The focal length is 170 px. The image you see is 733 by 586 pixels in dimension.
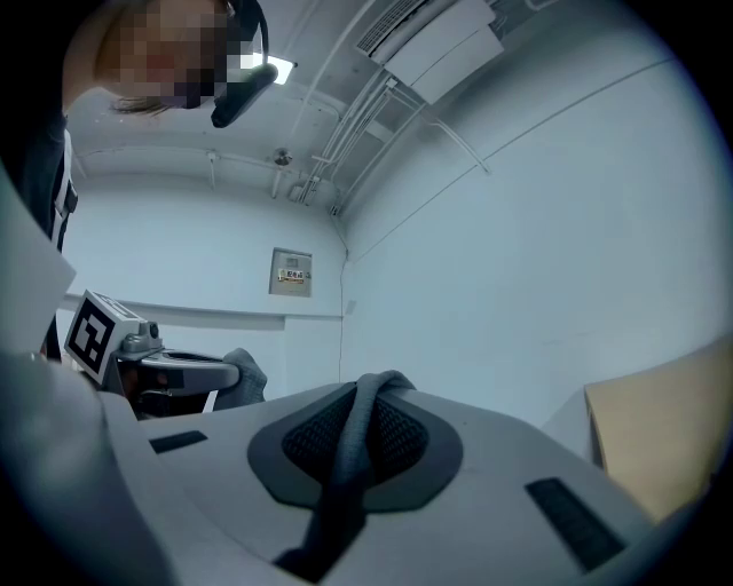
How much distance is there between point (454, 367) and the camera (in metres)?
0.991

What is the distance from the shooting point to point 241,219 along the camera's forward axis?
166.9 centimetres

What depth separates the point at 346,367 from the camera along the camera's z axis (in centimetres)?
187.8

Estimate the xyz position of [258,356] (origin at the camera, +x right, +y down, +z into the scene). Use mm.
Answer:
(-1054, 610, 1504)

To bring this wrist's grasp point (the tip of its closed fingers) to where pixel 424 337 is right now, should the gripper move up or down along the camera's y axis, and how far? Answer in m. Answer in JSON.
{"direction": "down", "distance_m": 0.256}

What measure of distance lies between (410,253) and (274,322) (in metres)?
1.500

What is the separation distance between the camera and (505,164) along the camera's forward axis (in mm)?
734

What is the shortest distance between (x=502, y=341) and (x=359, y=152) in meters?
2.263

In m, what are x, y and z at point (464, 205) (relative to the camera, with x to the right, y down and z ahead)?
(0.672, -0.606, 0.996)

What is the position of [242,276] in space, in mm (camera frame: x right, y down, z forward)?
(-1250, -191, 1546)

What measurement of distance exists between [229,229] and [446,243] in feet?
7.071

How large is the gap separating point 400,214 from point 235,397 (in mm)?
1682

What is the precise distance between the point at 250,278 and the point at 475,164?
2.185 m

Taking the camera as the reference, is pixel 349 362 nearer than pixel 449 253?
No

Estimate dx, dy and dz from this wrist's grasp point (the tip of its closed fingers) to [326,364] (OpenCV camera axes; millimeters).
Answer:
(-400, 696, 1658)

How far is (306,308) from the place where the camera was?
1.809m

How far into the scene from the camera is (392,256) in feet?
5.127

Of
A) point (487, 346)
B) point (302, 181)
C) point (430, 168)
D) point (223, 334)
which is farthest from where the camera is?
point (302, 181)

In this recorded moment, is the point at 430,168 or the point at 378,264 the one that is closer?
the point at 430,168

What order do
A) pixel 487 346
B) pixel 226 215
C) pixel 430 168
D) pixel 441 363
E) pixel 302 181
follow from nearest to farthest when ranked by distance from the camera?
pixel 487 346 < pixel 441 363 < pixel 430 168 < pixel 226 215 < pixel 302 181

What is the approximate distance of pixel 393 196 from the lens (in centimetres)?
160.0

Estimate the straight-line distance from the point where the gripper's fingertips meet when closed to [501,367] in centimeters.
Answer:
104.2

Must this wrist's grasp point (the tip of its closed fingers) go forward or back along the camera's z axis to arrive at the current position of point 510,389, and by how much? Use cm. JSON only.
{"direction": "forward", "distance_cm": 57.7}

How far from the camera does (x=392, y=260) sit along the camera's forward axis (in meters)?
1.560

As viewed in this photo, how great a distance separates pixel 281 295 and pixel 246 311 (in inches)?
15.00

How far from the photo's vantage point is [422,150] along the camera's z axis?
129.4 centimetres
